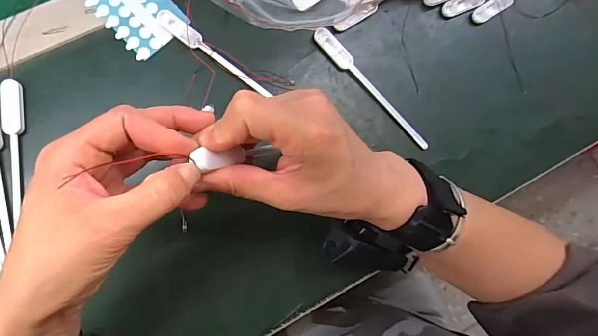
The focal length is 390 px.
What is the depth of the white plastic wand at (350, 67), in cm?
36.0
